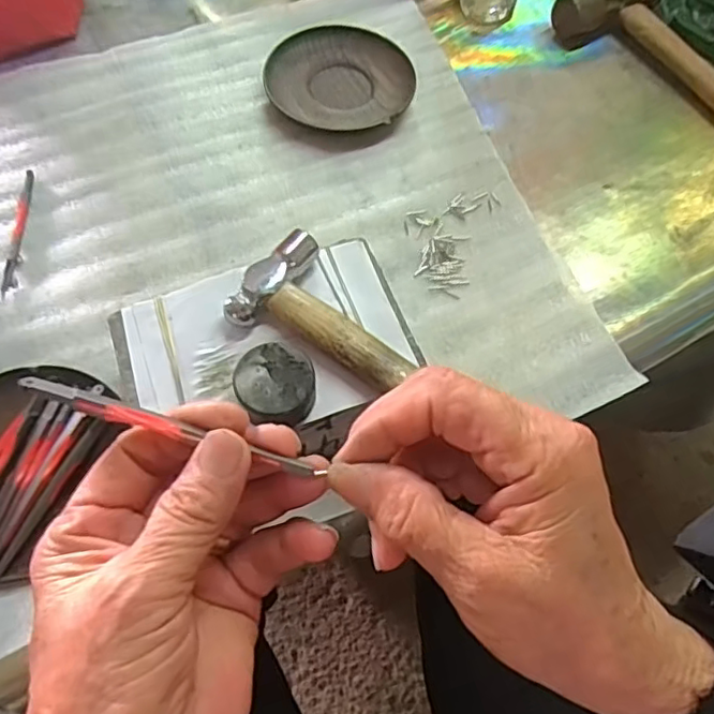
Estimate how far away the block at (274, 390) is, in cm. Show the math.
Edge pixels: (273, 341), (273, 423)
Real size ≈ 3.9 cm
Size in the image = 423 - 341 = 82 px
Focal length ≈ 650 px
Depth = focal length × real size / size in the image = 650 × 3.9 / 82 = 30.9 cm
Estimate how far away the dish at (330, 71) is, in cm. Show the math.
Edge pixels: (262, 78), (417, 78)
Real size ≈ 12.0 cm
Size in the image = 417 - 262 = 155 px
Depth = focal length × real size / size in the image = 650 × 12.0 / 155 = 50.3 cm
